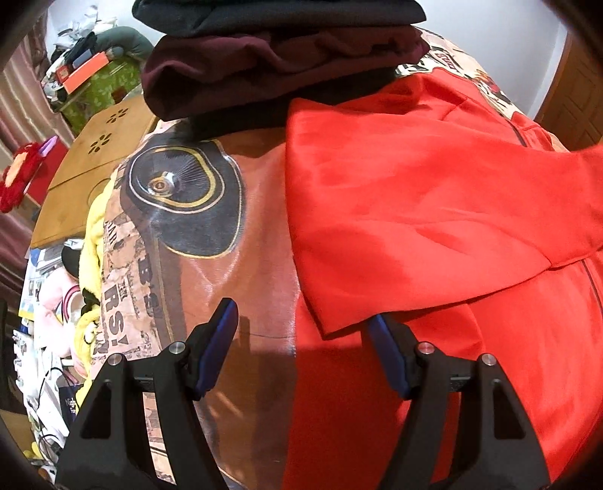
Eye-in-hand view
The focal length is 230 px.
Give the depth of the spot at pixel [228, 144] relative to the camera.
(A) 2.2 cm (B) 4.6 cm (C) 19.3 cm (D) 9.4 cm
(C) 19.3 cm
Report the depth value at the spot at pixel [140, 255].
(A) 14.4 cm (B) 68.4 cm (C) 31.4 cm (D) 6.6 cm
(A) 14.4 cm
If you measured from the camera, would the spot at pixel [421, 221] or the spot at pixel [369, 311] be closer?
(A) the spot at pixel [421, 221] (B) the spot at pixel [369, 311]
(B) the spot at pixel [369, 311]
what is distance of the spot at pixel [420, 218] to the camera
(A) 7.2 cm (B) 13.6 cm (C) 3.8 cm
(B) 13.6 cm
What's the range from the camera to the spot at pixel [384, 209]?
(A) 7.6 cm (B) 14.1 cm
(B) 14.1 cm
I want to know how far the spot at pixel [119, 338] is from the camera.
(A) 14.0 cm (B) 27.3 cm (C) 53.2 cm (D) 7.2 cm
(A) 14.0 cm
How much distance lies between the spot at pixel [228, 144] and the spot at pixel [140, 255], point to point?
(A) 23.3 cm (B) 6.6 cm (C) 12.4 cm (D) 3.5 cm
(C) 12.4 cm
